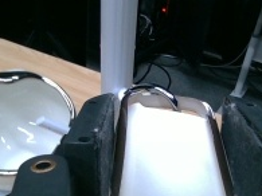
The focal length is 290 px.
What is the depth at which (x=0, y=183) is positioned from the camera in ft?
0.961

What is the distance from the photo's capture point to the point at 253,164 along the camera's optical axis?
0.078 meters

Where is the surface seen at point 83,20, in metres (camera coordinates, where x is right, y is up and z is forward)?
(-0.276, 0.457, 1.762)

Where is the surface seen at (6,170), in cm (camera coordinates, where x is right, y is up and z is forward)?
(-12.1, -7.1, 28.7)

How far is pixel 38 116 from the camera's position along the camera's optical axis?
0.374m

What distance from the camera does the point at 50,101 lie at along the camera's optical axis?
35.7cm

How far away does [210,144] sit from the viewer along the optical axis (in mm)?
95

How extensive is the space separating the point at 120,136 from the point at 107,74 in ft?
0.269

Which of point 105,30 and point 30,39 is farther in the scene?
point 30,39

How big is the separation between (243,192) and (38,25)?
159.9cm

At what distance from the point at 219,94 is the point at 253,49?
1.109 ft

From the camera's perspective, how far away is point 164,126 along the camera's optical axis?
10.2cm

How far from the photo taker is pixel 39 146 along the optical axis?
1.218ft

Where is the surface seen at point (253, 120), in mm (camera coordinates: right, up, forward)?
(36, -6, 83)

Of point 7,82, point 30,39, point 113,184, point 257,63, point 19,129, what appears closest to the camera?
point 113,184

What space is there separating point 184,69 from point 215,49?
1.077 ft

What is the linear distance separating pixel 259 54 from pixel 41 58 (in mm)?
1306

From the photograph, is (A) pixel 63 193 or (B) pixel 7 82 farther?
(B) pixel 7 82

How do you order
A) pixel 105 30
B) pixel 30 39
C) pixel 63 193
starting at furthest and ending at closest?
pixel 30 39 → pixel 105 30 → pixel 63 193

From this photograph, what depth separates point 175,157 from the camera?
0.300 feet

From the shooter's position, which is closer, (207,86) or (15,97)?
(15,97)

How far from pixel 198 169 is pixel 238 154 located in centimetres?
1.3

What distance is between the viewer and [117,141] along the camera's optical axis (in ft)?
0.321
